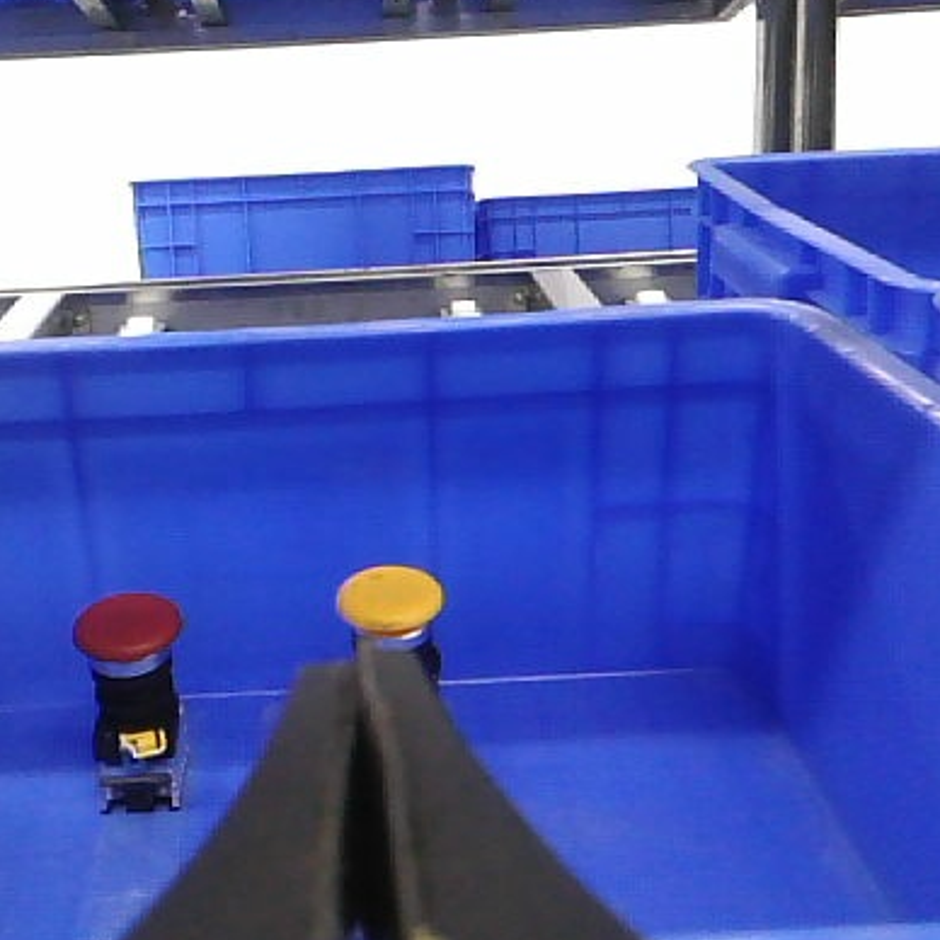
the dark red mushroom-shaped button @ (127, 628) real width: 4 centimetres.
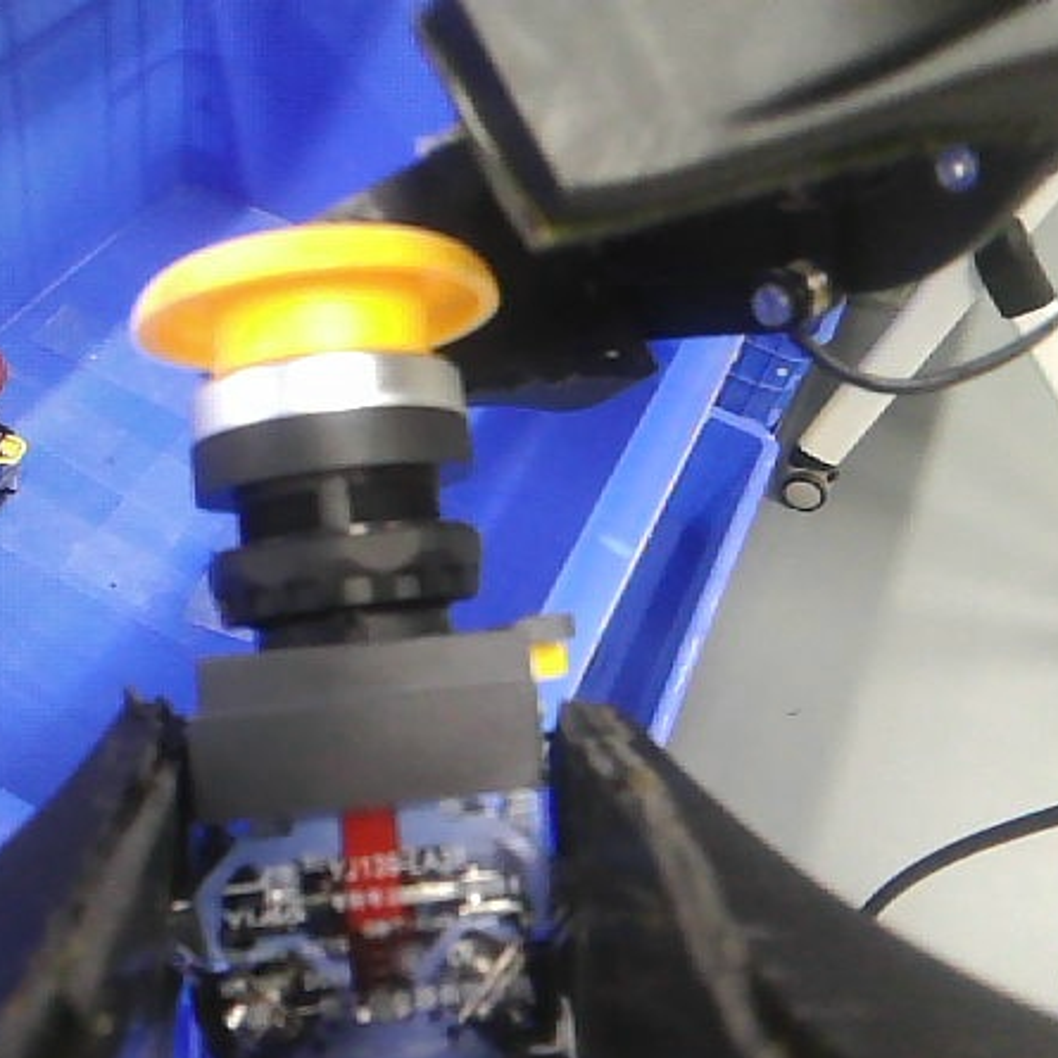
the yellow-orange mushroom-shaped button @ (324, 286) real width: 1 centimetre.
